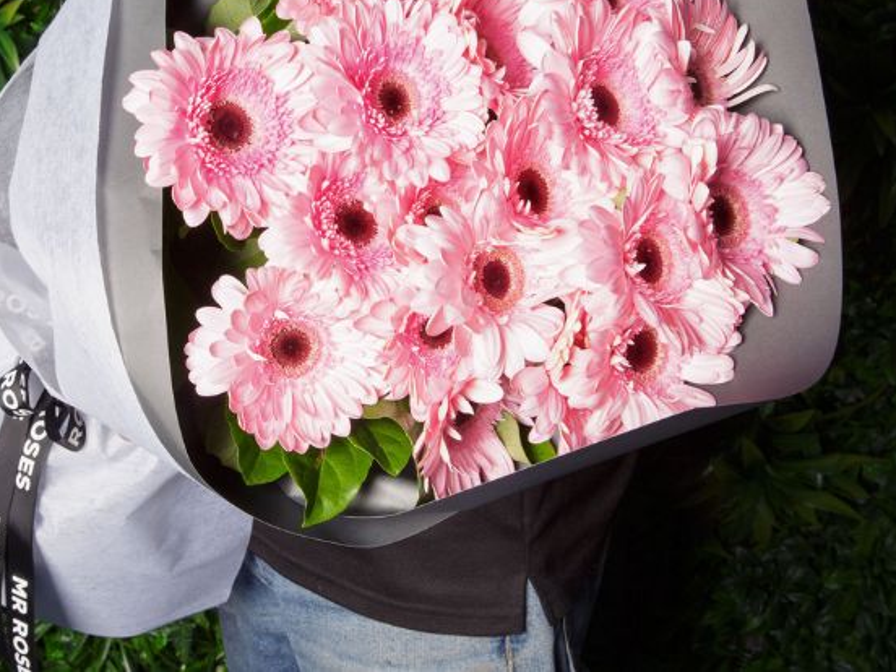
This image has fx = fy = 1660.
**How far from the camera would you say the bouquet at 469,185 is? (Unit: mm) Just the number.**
815

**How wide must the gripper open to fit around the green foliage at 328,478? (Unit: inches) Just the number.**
1.7

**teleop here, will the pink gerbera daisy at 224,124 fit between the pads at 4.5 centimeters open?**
No

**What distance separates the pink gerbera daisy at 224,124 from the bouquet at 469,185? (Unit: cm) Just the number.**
12.5

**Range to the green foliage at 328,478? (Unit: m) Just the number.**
0.885

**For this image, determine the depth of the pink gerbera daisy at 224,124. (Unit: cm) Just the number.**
82.3

